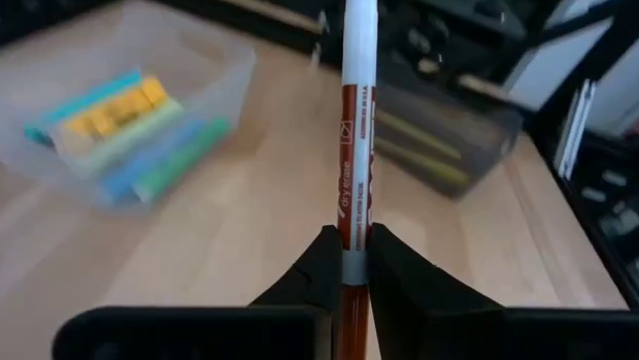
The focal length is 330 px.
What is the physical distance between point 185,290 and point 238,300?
1.46 inches

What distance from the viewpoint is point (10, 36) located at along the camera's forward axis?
1.198 feet

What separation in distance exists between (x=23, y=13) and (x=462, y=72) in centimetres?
60.2

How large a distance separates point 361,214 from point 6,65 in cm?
42.7

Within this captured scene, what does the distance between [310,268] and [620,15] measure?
622 mm

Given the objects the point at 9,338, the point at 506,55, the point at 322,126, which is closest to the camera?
the point at 9,338

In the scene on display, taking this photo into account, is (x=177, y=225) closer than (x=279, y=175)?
Yes

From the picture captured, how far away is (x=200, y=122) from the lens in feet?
0.966

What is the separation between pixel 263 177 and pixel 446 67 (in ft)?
1.328

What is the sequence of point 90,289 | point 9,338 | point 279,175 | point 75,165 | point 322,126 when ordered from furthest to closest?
point 322,126 > point 279,175 > point 75,165 > point 90,289 > point 9,338

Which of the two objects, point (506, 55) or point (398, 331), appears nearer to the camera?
point (398, 331)

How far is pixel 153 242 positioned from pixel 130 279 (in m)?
0.031

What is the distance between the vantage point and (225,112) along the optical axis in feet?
1.071

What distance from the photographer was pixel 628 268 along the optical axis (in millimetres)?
383

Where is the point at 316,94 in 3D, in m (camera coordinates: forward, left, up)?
(0.478, 0.004, 0.122)

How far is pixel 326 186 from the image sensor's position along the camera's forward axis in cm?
34.5

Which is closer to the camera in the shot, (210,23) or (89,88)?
(89,88)

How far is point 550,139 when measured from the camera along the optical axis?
0.573m

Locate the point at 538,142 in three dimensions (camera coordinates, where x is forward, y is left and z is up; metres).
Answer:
(0.577, -0.384, 0.065)

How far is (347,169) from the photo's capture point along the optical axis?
95mm

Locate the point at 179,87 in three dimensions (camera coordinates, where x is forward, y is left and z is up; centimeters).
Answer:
(39.4, 16.4, 10.9)

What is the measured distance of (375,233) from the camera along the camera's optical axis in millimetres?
98

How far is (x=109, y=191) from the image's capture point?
0.248 m
